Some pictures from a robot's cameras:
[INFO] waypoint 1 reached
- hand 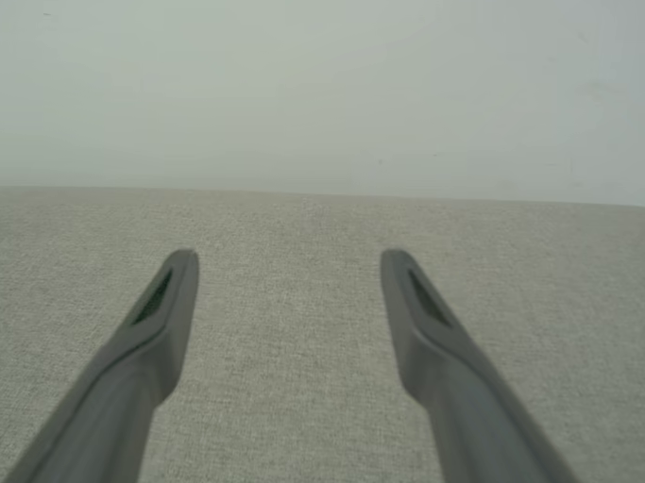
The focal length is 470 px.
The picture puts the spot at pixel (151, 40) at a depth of 21 inches.
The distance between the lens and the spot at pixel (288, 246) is 14 inches.
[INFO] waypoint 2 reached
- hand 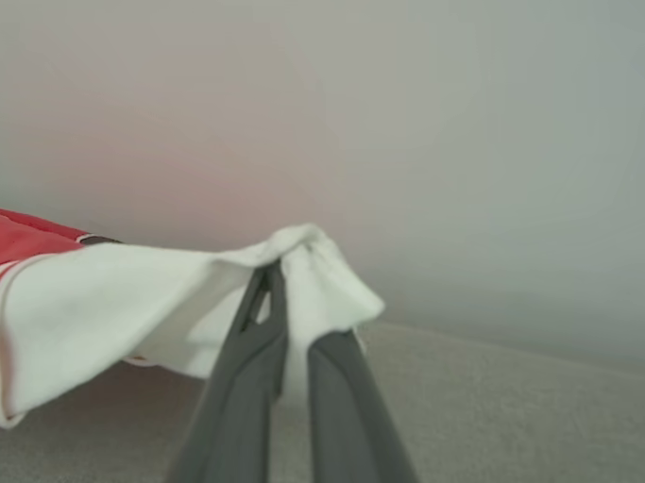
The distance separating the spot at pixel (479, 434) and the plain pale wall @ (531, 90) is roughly 8 inches.
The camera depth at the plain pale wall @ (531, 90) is 12 inches.
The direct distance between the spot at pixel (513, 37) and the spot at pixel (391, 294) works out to 10 inches.
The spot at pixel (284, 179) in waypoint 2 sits 15 inches from the camera.
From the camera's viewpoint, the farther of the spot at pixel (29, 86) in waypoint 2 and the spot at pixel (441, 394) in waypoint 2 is the spot at pixel (29, 86) in waypoint 2.
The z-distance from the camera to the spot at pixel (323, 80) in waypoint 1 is 22 inches.
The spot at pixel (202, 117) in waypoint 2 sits 14 inches from the camera.
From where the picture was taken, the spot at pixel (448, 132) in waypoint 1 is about 23 inches away.
